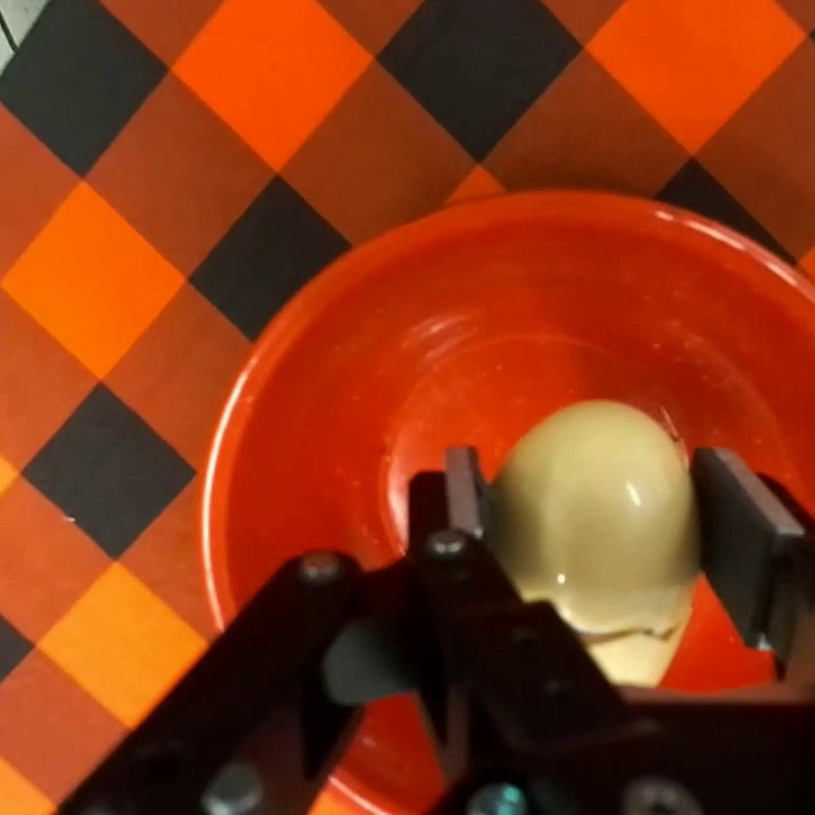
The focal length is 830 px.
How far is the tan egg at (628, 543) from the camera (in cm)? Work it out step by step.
True span ≈ 4.5 cm
Opposite edges: (518, 442), (692, 602)
Span in the image = √((692 - 518)² + (602 - 442)²) = 236 px
Distance from the camera = focal length · true span / span in the image = 830 · 4.5 / 236 = 15.8 cm
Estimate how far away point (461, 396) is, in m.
0.237
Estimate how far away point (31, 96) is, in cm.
23.6
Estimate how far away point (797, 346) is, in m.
0.182
